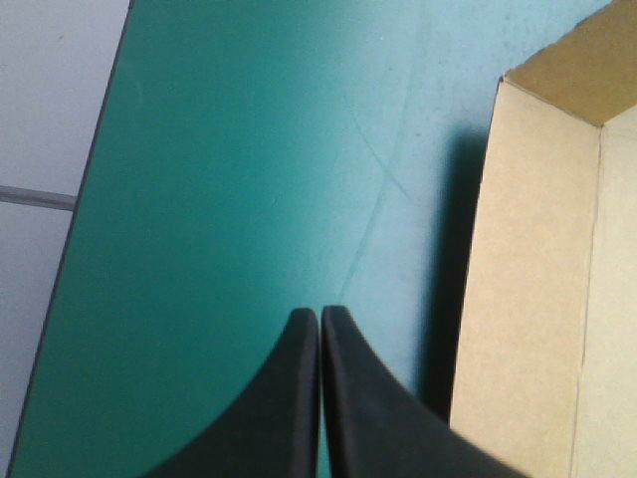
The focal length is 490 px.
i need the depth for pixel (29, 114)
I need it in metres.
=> about 0.314 m
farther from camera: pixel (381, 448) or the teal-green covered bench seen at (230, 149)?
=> the teal-green covered bench seen at (230, 149)
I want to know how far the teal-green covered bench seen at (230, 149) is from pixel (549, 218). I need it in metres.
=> about 0.213 m
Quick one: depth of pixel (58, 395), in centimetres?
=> about 29.1 cm
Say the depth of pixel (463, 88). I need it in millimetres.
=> about 342 mm
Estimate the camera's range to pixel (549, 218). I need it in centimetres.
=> about 32.1 cm
